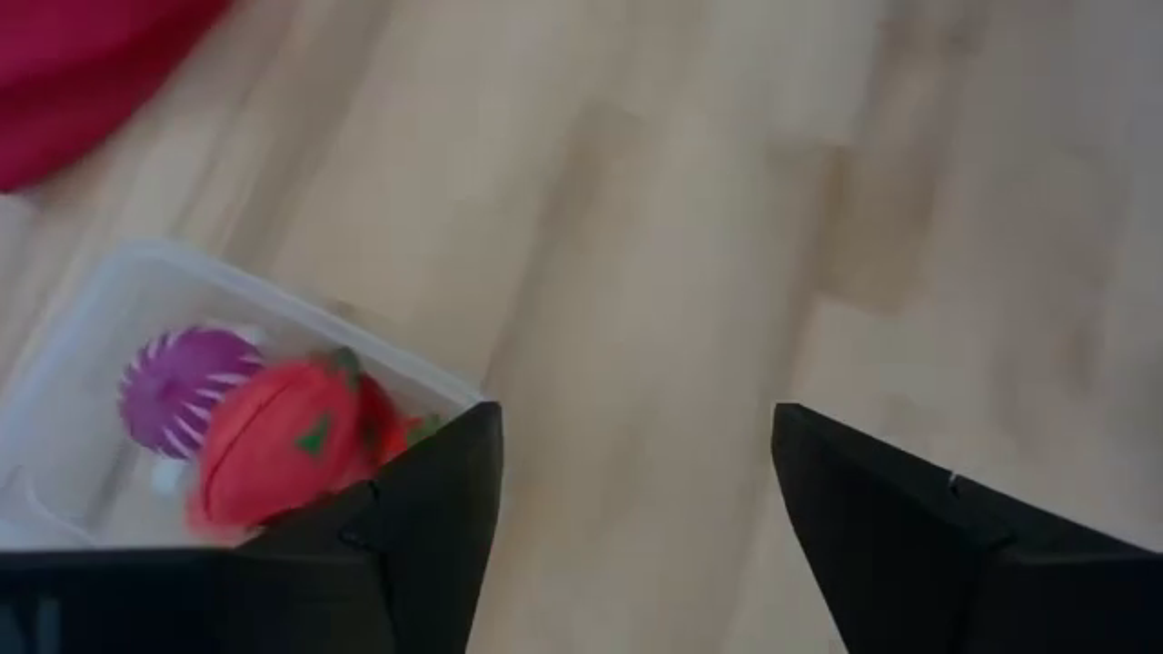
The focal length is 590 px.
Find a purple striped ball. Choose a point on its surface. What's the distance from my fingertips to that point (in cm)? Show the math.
Where the fingertips would meet: at (640, 435), depth: about 11.0 cm
Purple striped ball: at (195, 362), depth: about 23.0 cm
Ahead = object depth - fingertip depth = 23.0 - 11.0 = 12.0 cm
Right of the fingertips: about -16.4 cm
Down from the fingertips: about -0.7 cm
Distance = sqrt(ahead^2 + right^2 + down^2) = sqrt(12.0^2 + (-16.4)^2 + (-0.7)^2) = 20.3 cm
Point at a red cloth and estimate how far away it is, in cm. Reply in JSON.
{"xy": [91, 51], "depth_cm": 25.8}
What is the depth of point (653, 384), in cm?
27.8
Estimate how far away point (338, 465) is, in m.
0.223
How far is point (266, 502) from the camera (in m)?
0.209
